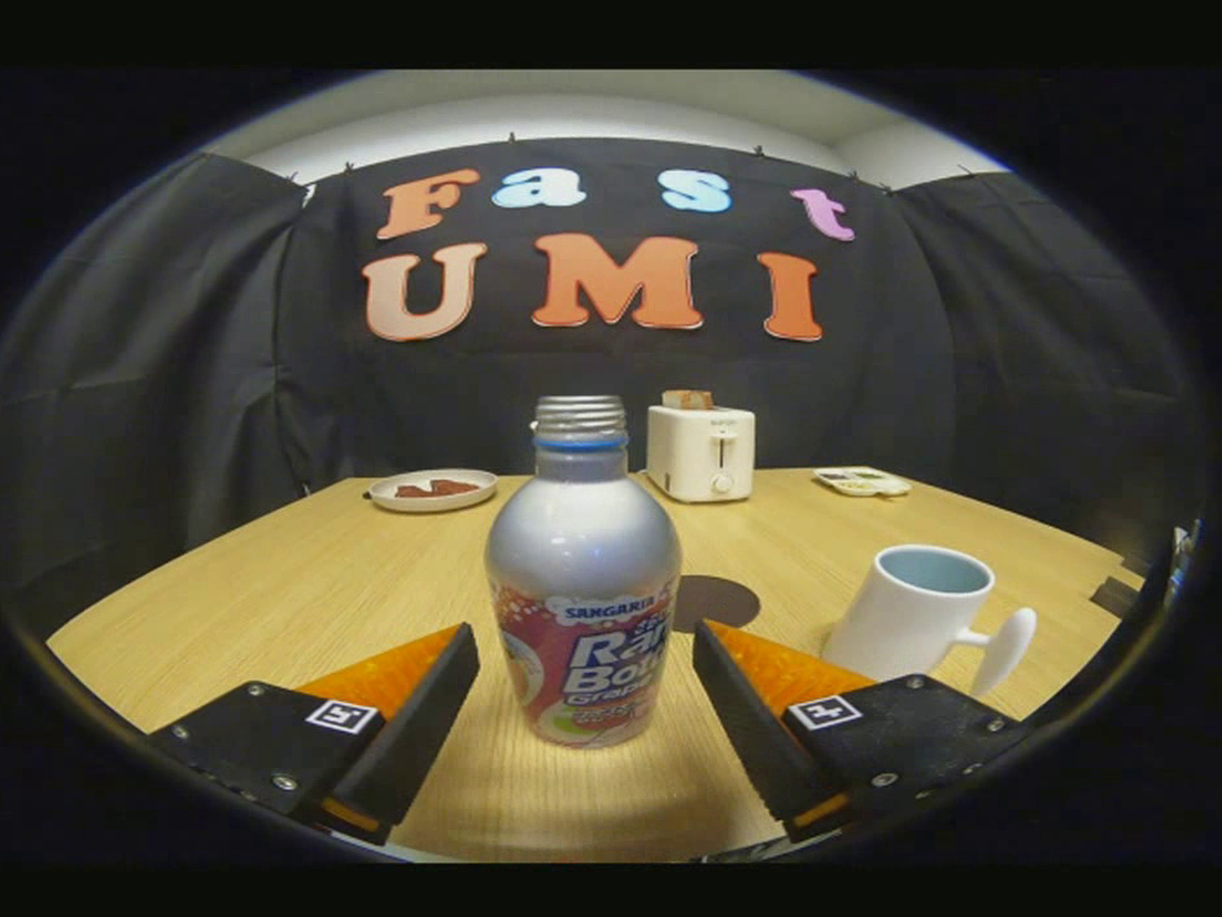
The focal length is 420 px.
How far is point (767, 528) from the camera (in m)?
0.44
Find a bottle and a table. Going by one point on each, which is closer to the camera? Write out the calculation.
Bottle: at (583, 585), depth ≈ 12.3 cm
Table: at (278, 597), depth ≈ 29.4 cm
Comparison: 12.3 < 29.4
Closer to the camera: bottle
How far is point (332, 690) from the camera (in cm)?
9.0
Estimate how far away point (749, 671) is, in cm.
10.7
